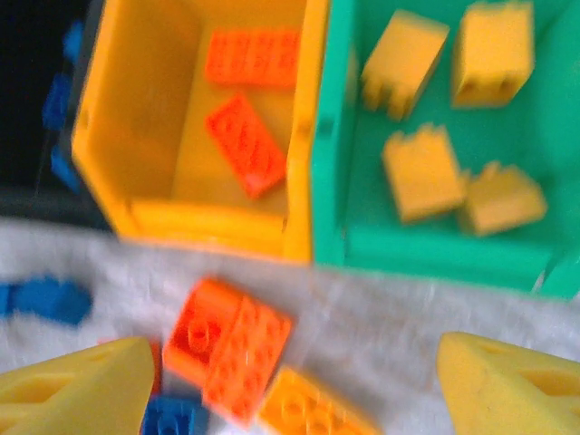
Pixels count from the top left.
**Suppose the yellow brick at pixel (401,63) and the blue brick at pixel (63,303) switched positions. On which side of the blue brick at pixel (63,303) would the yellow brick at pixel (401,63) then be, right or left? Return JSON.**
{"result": "left"}

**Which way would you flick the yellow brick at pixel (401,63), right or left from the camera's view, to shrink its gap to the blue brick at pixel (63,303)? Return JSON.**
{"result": "left"}

